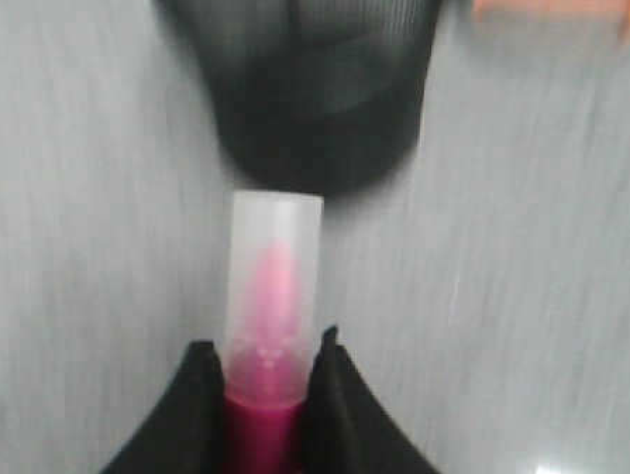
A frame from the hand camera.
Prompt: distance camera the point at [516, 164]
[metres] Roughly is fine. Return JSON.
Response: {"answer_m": 0.27}

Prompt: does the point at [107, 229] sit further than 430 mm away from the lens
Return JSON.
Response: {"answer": false}

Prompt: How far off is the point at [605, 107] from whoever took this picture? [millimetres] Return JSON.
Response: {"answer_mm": 280}

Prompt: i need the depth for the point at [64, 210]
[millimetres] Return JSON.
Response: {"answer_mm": 279}

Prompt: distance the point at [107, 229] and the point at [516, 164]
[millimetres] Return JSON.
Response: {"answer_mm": 163}

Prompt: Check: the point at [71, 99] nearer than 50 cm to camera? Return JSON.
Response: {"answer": true}

